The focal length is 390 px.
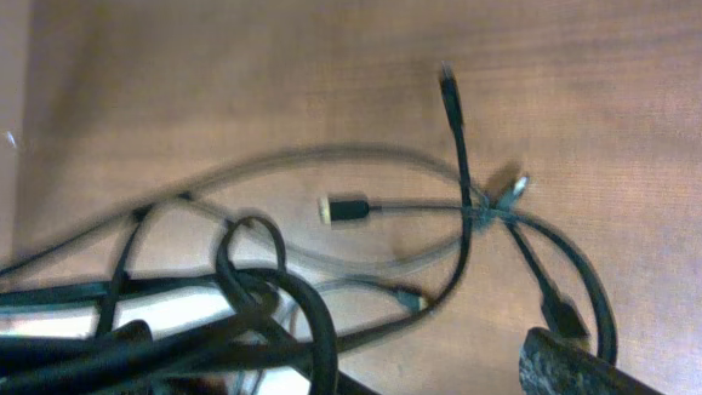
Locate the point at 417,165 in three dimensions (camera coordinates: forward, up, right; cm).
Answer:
(32.7, 2.6, 5.5)

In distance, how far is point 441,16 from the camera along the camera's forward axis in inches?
12.74

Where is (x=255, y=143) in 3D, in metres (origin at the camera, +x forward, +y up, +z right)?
(0.429, 0.059, -0.105)

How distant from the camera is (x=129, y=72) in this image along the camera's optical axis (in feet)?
1.917

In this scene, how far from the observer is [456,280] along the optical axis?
0.999 feet

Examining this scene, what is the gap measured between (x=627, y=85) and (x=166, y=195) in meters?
0.499

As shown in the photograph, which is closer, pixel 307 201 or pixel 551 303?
pixel 551 303

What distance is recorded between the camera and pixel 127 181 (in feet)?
1.865

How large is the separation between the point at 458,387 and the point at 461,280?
8.1cm

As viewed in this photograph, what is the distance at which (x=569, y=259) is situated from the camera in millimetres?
265

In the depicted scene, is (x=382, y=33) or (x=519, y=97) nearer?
(x=519, y=97)

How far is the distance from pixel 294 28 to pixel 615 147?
0.312m

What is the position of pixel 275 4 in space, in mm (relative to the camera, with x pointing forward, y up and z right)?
(426, 210, -82)

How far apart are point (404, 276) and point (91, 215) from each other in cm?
55.1

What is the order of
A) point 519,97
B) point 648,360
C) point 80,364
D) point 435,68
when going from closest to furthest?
1. point 80,364
2. point 648,360
3. point 519,97
4. point 435,68

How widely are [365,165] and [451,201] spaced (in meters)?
0.085

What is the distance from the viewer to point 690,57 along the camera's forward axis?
238mm

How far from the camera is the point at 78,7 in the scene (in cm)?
69.5

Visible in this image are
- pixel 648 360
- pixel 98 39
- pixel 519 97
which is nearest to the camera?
pixel 648 360

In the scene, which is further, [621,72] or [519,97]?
[519,97]

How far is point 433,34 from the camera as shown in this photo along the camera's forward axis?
0.326 meters

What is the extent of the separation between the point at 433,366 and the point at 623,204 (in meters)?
0.178

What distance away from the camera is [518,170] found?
0.285 metres
